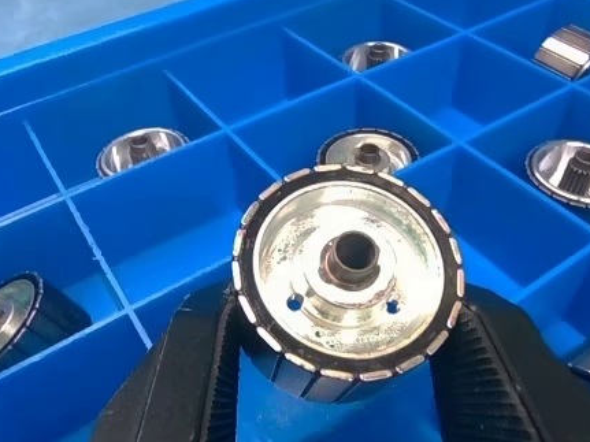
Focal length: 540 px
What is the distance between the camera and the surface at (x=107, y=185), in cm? 15.7 cm
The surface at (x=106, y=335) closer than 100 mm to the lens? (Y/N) N
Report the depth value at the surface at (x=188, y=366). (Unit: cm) 6.8 cm
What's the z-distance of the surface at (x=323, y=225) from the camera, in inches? 3.6 in
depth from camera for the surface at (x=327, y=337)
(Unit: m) 0.081 m
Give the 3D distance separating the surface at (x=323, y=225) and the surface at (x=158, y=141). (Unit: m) 0.114 m
